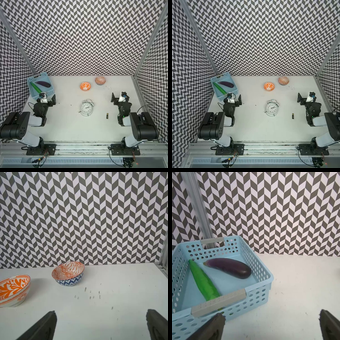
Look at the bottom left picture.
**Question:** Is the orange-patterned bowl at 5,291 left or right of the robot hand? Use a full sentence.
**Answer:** With the gripper as reference, the orange-patterned bowl at 5,291 sits to the left.

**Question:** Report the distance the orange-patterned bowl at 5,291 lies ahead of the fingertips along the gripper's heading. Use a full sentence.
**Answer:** Only counting the approach direction, the orange-patterned bowl at 5,291 is forward of the fingertip plane by 167mm.

